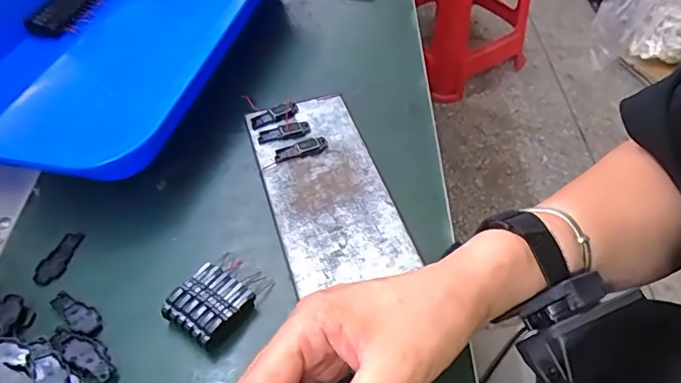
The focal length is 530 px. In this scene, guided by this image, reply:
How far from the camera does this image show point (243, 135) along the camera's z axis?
1.372 ft

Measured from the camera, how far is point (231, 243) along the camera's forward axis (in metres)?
0.353

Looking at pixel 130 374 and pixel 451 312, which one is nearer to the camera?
pixel 451 312

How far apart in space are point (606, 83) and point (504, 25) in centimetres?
36.0

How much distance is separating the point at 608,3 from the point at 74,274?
1764mm

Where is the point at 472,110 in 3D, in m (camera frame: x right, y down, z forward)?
(0.362, -0.222, 1.465)

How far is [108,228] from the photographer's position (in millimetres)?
363

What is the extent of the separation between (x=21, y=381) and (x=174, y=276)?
0.098 m

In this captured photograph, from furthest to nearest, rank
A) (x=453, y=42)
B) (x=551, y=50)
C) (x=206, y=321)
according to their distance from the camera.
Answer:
(x=551, y=50) > (x=453, y=42) > (x=206, y=321)

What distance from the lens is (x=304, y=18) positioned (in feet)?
1.744

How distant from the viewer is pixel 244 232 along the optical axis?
35.8 cm

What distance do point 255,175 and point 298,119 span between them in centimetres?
6.4

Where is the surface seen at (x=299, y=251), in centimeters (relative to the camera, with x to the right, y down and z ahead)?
(-2.6, 3.8, 33.8)

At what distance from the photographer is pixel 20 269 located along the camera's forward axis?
0.343 metres

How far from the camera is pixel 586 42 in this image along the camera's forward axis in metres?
1.622

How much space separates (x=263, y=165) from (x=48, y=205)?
6.15 inches

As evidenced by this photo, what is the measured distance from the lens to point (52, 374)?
28.6 centimetres

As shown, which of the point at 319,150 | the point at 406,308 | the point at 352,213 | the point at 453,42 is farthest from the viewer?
the point at 453,42

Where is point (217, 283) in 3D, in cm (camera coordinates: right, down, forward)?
(-7.4, 5.5, 31.9)

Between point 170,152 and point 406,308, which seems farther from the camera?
point 170,152

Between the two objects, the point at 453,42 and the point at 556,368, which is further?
the point at 453,42

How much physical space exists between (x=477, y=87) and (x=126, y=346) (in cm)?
135.0

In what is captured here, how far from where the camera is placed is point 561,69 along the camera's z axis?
1585 mm
